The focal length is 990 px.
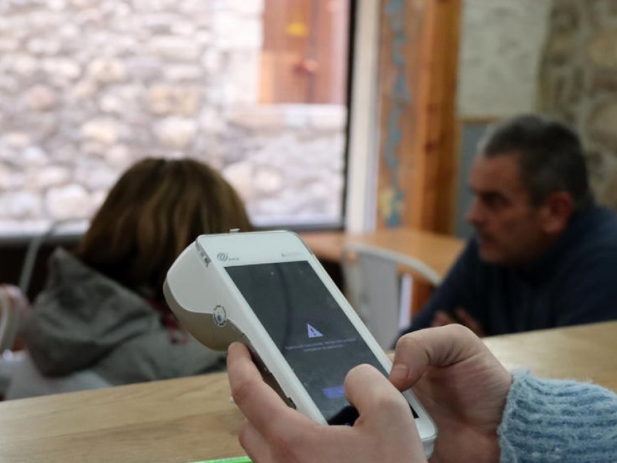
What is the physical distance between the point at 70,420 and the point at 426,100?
11.3 ft

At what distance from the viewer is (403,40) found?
422cm

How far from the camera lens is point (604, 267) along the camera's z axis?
212cm

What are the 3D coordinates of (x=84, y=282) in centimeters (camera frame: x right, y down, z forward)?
(-39, 9, 170)

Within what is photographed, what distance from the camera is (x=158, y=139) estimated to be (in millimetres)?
4023

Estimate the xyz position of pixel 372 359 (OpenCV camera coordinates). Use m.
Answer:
(0.05, 0.09, 0.74)

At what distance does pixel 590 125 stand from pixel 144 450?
362cm

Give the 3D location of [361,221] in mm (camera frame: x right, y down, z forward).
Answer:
(239, -43, 4453)

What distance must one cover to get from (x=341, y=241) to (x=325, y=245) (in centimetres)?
10

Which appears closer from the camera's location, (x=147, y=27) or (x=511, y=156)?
(x=511, y=156)

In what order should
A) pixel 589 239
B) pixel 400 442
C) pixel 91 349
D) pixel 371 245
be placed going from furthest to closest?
pixel 371 245 > pixel 589 239 > pixel 91 349 > pixel 400 442

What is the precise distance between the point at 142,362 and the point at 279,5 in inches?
107

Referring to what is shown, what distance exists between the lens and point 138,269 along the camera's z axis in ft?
5.82

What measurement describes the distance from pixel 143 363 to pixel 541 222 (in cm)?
115

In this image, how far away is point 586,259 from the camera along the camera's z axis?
217cm

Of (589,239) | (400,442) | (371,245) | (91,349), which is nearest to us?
(400,442)

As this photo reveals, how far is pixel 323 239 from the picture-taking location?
389cm

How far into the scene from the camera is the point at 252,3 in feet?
13.4

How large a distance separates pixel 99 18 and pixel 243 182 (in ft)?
2.98

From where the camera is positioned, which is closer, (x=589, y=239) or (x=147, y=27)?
(x=589, y=239)

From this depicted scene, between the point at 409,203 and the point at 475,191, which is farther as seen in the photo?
the point at 409,203

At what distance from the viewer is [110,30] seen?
3849 millimetres

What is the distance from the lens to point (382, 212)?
4.38 meters
